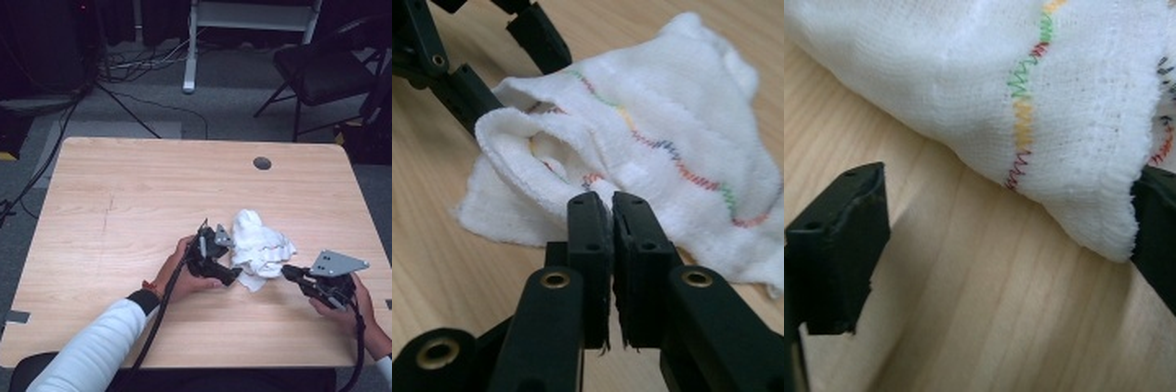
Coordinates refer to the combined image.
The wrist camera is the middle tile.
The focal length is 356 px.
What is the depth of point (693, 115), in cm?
16.9
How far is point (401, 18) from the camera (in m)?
0.159
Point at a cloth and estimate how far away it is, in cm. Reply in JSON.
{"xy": [672, 123], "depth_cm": 16.6}
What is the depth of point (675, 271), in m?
0.072
